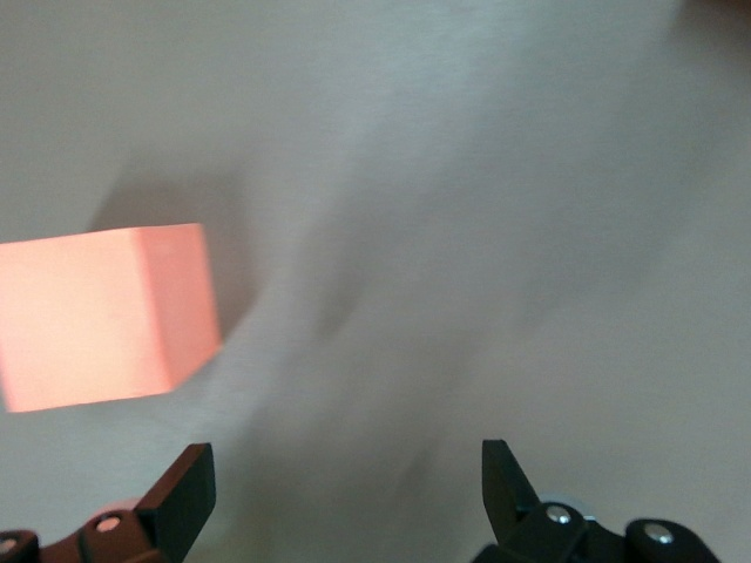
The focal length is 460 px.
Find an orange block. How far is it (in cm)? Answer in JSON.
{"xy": [108, 311], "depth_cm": 16.3}
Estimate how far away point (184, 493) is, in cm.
12.5
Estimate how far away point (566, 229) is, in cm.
21.2
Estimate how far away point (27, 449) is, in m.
0.24
